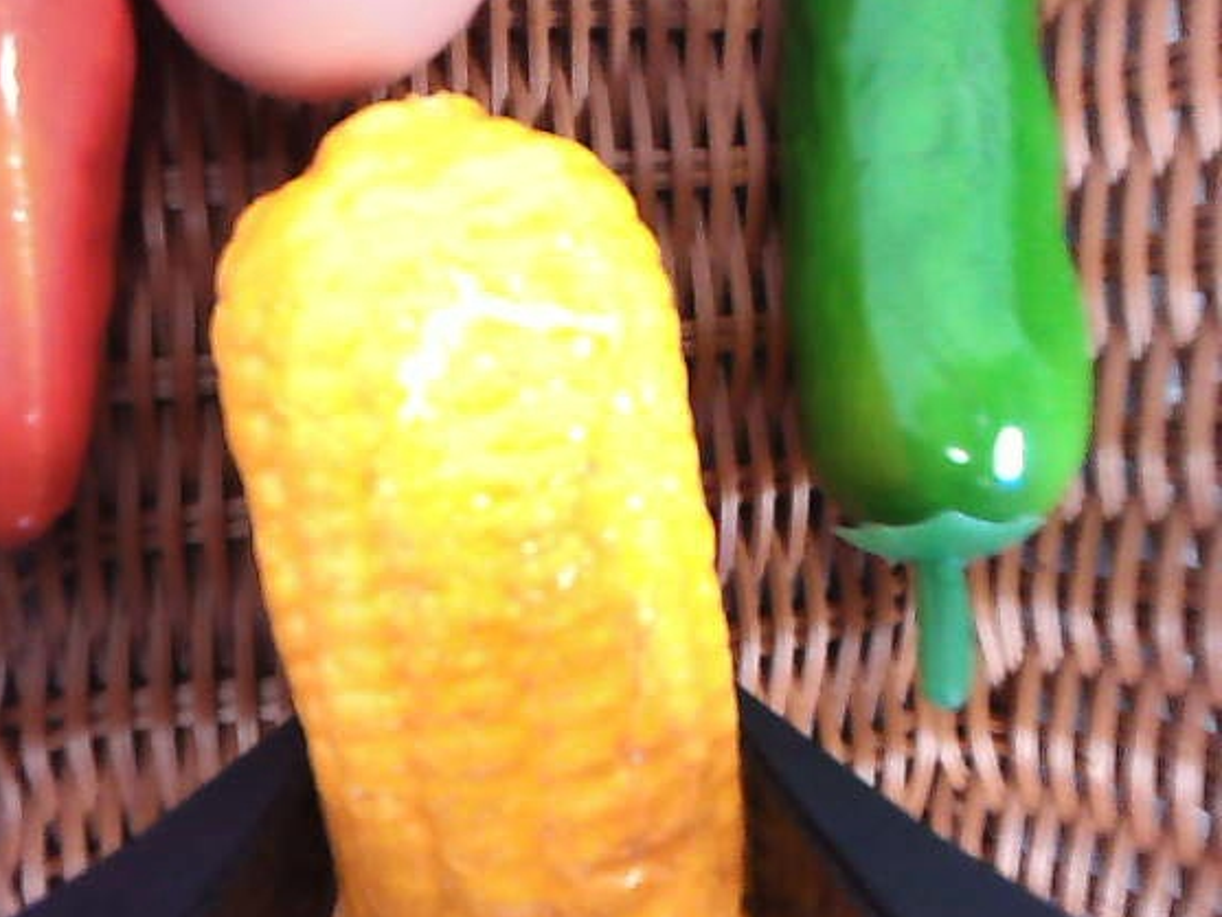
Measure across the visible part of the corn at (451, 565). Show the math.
True size ~ 3.9 cm
Opposite edges: (267, 596), (708, 523)
Size in pixels = sqrt((708 - 267)**2 + (596 - 523)**2) = 447 px
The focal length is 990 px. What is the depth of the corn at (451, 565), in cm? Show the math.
Distance = focal length * true size / size in pixels = 990 * 3.9 / 447 = 8.6 cm
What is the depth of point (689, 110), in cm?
14.1
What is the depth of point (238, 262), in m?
0.085
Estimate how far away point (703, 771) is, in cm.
8.7
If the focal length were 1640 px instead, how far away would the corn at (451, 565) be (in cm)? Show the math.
Distance = focal length * true size / size in pixels = 1640 * 3.9 / 447 = 14.3 cm
